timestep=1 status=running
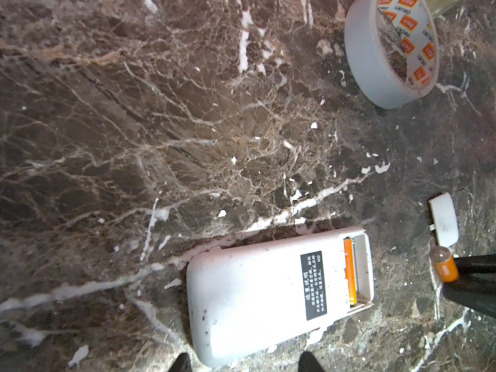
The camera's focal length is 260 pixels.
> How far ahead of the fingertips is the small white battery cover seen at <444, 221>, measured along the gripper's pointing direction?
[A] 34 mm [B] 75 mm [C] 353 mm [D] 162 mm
D
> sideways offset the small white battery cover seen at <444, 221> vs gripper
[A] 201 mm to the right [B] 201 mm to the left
A
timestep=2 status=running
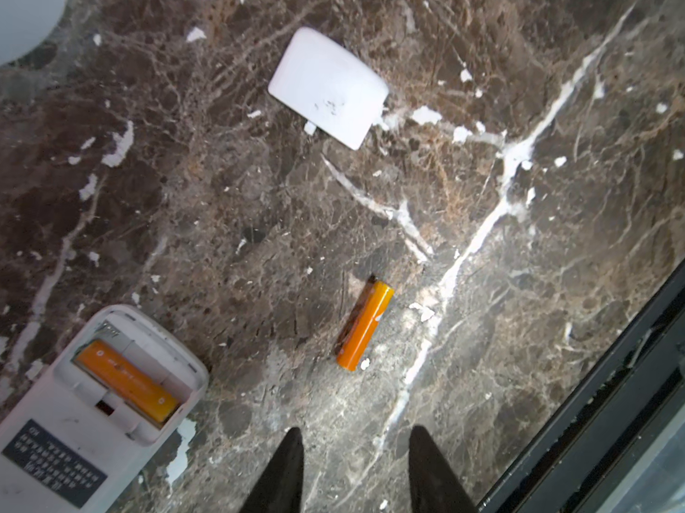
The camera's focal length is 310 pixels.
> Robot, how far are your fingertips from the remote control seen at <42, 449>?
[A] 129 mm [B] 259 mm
A
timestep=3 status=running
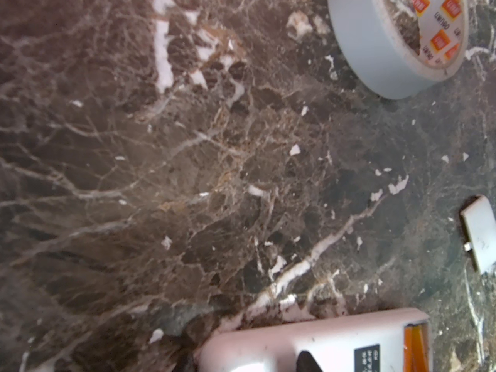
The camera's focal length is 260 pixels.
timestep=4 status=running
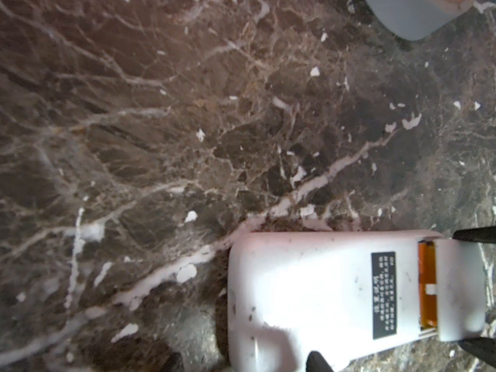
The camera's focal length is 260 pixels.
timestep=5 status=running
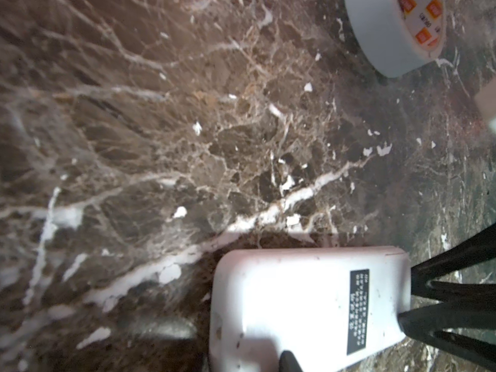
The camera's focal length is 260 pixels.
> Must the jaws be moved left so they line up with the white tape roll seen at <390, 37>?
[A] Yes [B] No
B
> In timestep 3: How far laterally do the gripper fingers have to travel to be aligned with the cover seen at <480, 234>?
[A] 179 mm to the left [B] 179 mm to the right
B
